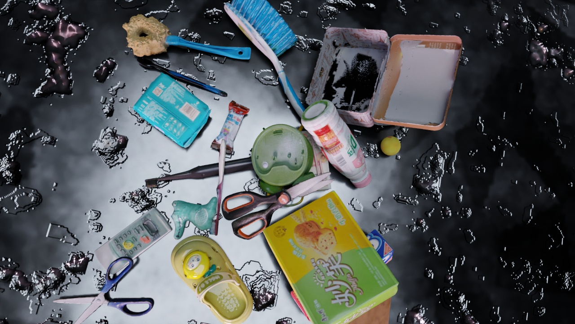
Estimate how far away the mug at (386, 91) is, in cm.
85.7
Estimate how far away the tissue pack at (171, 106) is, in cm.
79.7
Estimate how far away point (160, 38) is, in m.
0.807
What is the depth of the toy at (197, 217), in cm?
78.0
